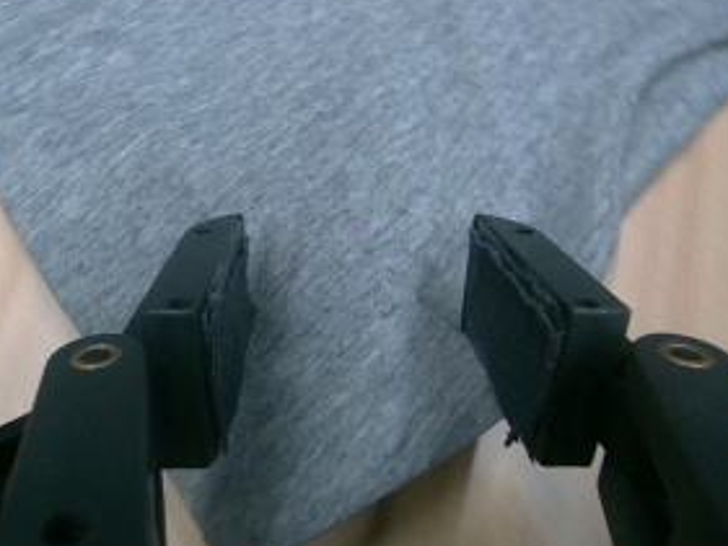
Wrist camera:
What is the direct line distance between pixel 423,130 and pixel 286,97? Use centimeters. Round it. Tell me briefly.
A straight line from pixel 423,130 to pixel 286,97 would be 3 cm long.
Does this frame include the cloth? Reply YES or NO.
YES
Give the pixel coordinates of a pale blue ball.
There isn't a pale blue ball in this view.
